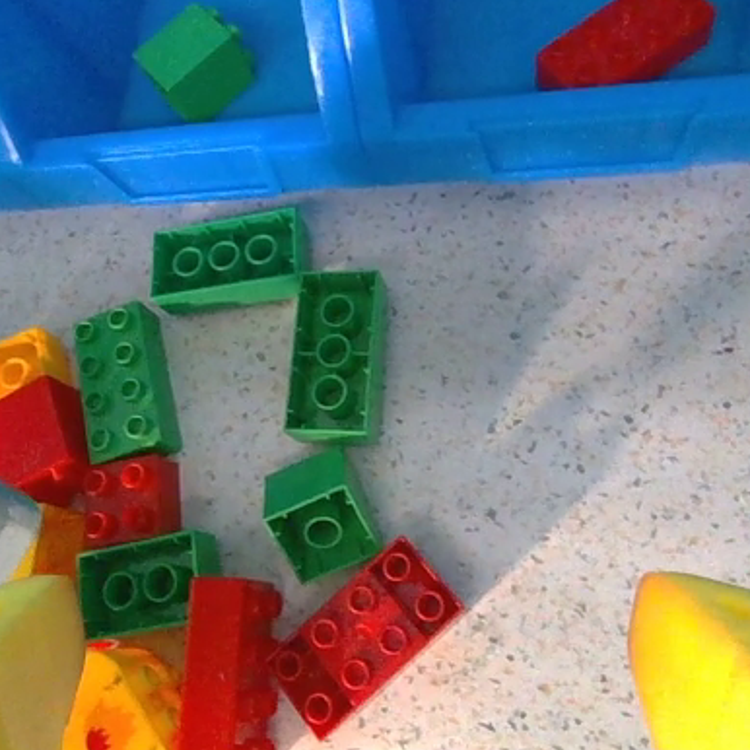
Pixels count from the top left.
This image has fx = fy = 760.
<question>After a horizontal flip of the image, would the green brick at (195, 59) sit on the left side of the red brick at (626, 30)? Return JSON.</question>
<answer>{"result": "no"}</answer>
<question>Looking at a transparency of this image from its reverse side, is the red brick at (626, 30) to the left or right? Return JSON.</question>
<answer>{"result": "left"}</answer>
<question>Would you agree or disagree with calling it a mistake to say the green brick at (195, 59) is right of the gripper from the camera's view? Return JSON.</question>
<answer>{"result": "agree"}</answer>
